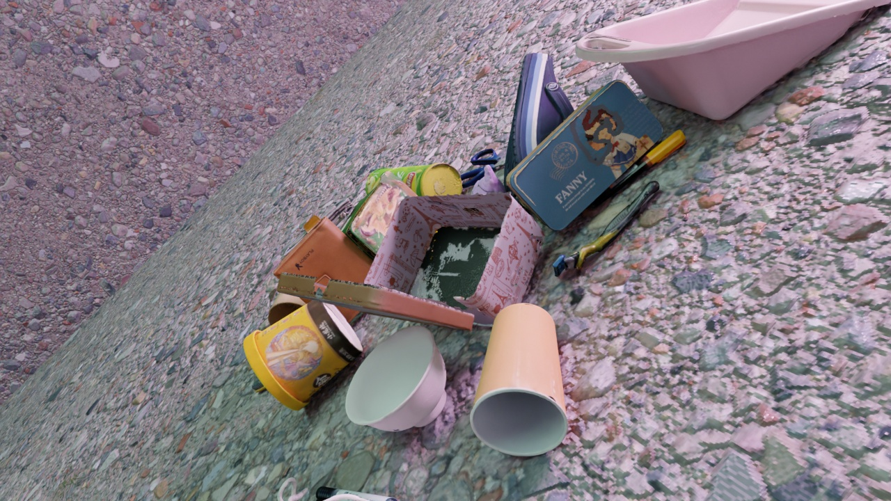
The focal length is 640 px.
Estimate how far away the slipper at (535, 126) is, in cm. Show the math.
Edges: (530, 52), (506, 184)
Physical size parallel to the image plane ≈ 17.7 cm
Size in pixels = √((530 − 506)² + (184 − 52)²) = 134 px
Distance = focal length × physical size / size in pixels = 640 × 17.7 / 134 = 84.5 cm
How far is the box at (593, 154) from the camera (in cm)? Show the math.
Edges: (525, 208), (642, 102)
Physical size parallel to the image plane ≈ 17.7 cm
Size in pixels = √((642 − 525)² + (208 − 102)²) = 158 px
Distance = focal length × physical size / size in pixels = 640 × 17.7 / 158 = 71.7 cm
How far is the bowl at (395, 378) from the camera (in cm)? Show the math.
Edges: (402, 328), (402, 431)
Physical size parallel to the image plane ≈ 10.6 cm
Size in pixels = 431 − 328 = 103 px
Distance = focal length × physical size / size in pixels = 640 × 10.6 / 103 = 65.9 cm
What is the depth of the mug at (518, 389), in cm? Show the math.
Edges: (519, 303), (518, 456)
Physical size parallel to the image plane ≈ 13.4 cm
Size in pixels = √((519 − 518)² + (456 − 303)²) = 153 px
Distance = focal length × physical size / size in pixels = 640 × 13.4 / 153 = 56.1 cm
